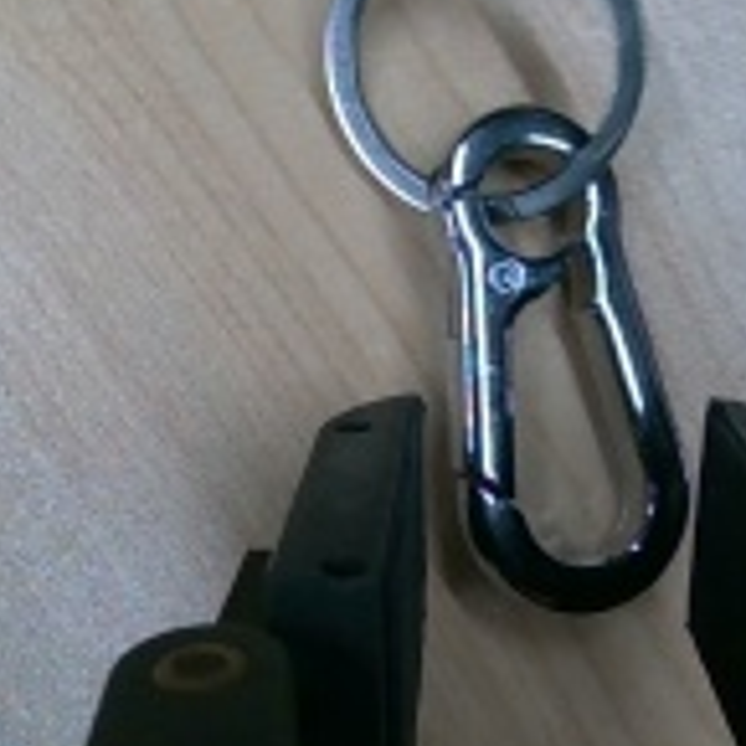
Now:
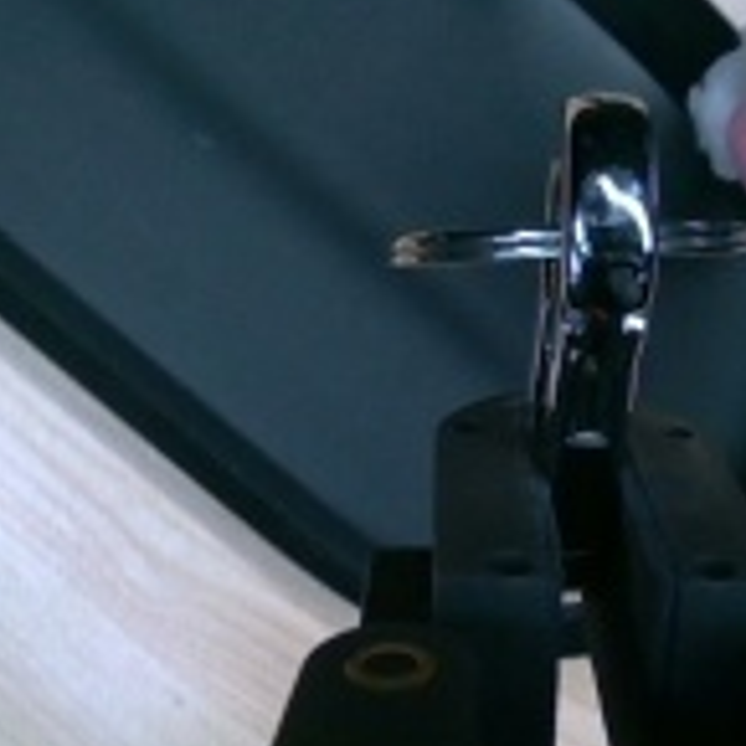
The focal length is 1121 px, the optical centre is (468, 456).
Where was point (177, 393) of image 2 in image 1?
out of view
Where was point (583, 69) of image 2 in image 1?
out of view
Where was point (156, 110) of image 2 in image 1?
out of view
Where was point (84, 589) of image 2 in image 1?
out of view
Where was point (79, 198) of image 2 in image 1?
out of view
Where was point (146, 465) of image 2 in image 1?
out of view
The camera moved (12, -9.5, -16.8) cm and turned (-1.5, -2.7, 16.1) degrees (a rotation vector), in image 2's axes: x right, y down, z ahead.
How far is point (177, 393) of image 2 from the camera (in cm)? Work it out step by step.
Same point in image 1: out of view, so can't triangulate
Estimated depth: about 27.3 cm
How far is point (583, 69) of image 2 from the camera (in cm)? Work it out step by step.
Same point in image 1: out of view, so can't triangulate
Estimated depth: about 27.1 cm
